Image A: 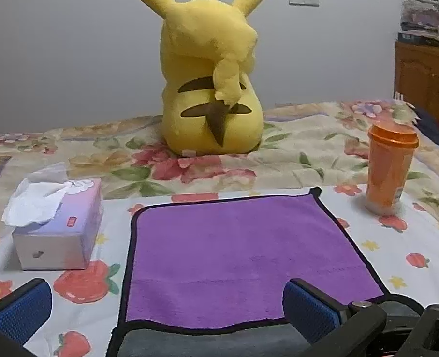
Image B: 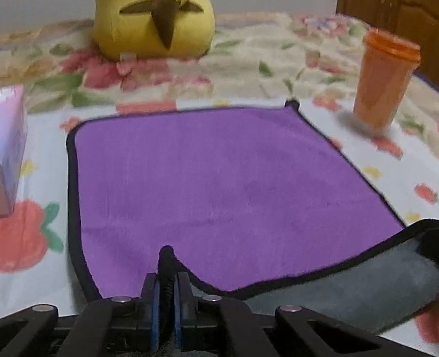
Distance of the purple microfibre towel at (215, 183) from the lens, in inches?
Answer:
12.7 inches
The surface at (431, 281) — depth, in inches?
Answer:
9.1 inches
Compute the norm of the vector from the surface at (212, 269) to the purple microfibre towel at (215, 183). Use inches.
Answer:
3.8 inches
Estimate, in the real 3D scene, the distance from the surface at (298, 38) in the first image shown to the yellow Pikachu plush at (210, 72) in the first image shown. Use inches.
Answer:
47.4 inches
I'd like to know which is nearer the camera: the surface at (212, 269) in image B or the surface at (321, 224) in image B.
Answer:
the surface at (212, 269) in image B
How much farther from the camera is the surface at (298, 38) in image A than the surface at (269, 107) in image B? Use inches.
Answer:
50.4 inches
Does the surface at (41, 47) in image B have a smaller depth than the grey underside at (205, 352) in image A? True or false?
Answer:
false
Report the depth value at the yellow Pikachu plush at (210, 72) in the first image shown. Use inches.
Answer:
29.6 inches
